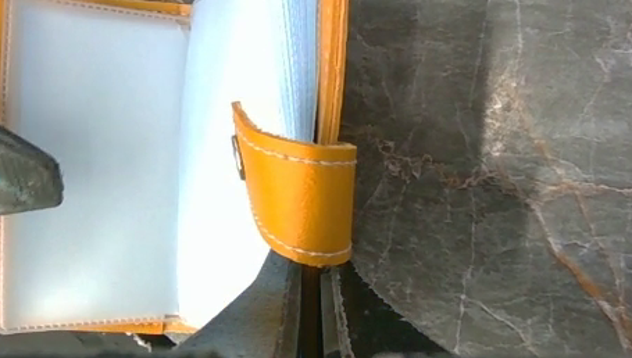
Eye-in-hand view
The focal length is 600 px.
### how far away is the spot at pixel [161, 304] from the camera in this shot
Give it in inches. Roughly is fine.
7 inches

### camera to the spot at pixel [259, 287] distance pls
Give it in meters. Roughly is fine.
0.11 meters

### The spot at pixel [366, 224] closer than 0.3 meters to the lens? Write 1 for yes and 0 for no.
1

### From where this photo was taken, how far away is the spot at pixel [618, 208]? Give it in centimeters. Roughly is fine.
13 centimeters

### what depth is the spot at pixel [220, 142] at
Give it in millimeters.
160 millimeters

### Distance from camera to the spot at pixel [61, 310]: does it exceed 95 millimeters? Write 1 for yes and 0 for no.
1

